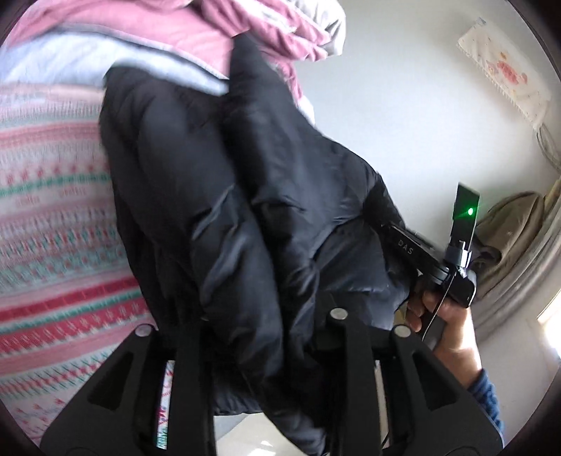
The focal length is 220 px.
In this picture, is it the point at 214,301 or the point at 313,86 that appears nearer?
the point at 214,301

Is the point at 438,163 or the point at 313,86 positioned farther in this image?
the point at 313,86

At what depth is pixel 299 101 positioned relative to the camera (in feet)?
1.477

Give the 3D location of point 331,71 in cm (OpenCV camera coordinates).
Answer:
(42.6, -108.7, 123.6)

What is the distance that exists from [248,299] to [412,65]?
1.681m

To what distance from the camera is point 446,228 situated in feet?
3.681

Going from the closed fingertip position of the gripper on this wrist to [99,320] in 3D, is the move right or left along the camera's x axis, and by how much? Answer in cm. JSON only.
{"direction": "left", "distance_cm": 14.3}

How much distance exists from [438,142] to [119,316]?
5.263 feet

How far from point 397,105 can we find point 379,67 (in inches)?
12.01

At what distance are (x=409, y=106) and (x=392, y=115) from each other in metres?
0.148

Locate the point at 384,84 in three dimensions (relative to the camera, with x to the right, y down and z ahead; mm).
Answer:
(752, -928, 1084)

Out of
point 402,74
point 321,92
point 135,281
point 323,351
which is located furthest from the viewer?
point 321,92

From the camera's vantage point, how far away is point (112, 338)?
0.395ft

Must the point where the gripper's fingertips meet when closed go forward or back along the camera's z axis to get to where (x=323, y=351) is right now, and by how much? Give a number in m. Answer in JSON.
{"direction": "back", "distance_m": 0.066}

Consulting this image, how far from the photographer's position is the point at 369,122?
1226mm

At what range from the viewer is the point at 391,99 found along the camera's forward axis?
1097 millimetres

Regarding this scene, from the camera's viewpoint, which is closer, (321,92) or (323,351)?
(323,351)

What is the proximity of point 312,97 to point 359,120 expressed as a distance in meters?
0.381

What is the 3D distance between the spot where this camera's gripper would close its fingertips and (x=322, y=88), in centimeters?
159.0

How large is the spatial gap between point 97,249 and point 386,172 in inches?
58.25

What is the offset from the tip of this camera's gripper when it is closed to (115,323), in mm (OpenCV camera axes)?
(-131, 49, 0)

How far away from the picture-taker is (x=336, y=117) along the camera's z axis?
1329 mm

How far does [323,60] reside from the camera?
1.238 metres

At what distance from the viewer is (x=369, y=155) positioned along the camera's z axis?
1288 millimetres

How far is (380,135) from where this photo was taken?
47.67 inches

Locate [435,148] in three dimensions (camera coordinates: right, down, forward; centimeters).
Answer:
(105.2, -48.2, 104.0)

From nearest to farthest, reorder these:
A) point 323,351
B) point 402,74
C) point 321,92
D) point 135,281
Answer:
point 323,351, point 135,281, point 402,74, point 321,92
